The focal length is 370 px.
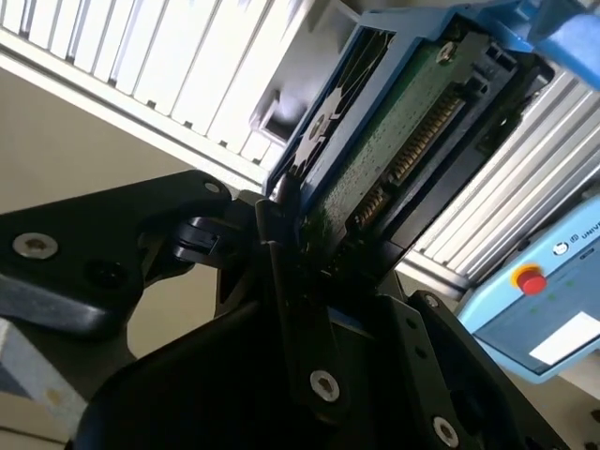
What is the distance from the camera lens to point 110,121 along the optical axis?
0.395 metres

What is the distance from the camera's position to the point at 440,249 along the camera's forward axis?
0.476m

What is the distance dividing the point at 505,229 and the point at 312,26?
0.332 meters

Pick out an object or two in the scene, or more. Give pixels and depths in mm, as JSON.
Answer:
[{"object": "red button", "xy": [532, 279], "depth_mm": 438}, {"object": "disk", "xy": [398, 141], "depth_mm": 98}]

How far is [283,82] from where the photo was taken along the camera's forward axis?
0.360m

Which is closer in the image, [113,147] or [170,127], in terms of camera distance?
[170,127]

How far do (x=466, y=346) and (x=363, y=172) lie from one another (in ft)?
0.185

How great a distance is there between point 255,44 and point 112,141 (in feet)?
3.467

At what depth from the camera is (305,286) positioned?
9.2cm

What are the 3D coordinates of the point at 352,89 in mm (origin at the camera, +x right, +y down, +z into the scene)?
(21, -52, 145)

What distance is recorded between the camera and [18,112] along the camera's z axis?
1175mm

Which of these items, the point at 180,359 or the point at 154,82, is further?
the point at 154,82

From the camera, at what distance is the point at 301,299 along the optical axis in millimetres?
86

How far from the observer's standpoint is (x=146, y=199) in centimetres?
9.4

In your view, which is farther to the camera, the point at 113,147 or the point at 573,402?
the point at 573,402

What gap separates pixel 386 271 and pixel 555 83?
1.261 ft

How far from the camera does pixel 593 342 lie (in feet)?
1.694

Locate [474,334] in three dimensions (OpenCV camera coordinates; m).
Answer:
(0.241, 0.152, 0.505)
